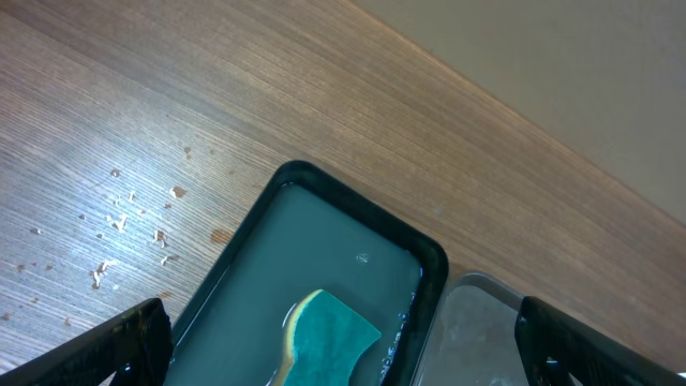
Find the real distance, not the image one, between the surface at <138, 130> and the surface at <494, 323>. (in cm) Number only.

40.4

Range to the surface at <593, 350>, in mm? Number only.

66

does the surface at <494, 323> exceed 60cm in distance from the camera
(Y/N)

N.

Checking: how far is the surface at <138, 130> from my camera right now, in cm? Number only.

32.1

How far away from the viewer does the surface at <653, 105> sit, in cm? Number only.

40.8

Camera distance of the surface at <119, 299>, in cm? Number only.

27.1

